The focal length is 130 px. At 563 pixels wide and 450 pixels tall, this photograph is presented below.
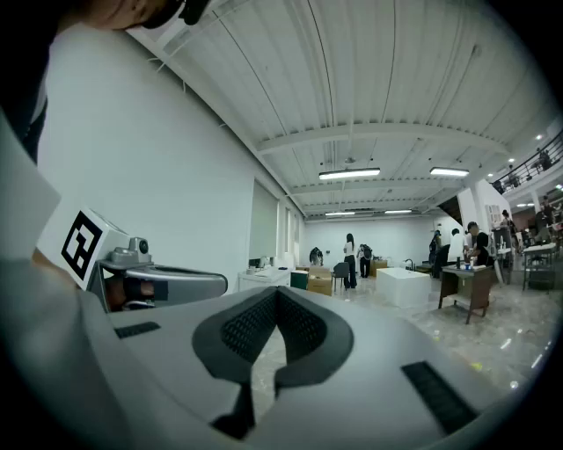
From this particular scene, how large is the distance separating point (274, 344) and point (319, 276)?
6.528ft

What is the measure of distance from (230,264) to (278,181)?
2.108 metres

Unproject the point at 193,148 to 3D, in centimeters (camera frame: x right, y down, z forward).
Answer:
(-91.5, -78.5, 112.6)

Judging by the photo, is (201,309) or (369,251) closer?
(201,309)

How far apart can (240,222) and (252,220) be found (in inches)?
22.92

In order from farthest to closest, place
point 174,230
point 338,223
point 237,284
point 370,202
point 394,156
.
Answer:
point 338,223 > point 370,202 > point 394,156 > point 237,284 > point 174,230

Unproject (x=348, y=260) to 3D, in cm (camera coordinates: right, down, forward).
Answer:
(190.1, 104.9, 340.6)

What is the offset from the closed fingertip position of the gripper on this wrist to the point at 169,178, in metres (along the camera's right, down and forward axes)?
(-0.963, -0.440, 0.816)

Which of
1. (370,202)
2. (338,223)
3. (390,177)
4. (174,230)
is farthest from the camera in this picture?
(338,223)

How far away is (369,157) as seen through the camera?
211.5cm

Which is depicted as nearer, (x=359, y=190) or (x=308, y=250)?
(x=359, y=190)

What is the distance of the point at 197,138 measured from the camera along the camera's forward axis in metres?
1.162

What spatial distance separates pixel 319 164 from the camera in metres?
2.557

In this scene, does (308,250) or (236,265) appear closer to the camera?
(236,265)

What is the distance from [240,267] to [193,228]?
2.893 ft

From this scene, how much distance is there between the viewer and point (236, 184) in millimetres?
1785

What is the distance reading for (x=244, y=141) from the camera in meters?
1.741

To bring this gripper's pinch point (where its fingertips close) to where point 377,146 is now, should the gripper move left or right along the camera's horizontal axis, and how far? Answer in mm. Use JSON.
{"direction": "right", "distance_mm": 1666}

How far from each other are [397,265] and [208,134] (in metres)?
6.339

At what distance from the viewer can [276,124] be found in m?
1.660

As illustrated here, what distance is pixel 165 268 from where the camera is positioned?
131 mm

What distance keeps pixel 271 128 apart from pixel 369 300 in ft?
12.315

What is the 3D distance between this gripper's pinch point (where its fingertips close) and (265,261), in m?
2.143

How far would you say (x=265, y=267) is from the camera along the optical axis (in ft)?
7.129

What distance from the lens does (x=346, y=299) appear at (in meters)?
2.550

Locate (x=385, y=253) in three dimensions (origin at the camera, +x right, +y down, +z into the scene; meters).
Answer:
(3.843, 1.115, 4.064)

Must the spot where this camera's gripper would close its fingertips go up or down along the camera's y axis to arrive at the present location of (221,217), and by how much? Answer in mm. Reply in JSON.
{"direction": "up", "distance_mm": 121}
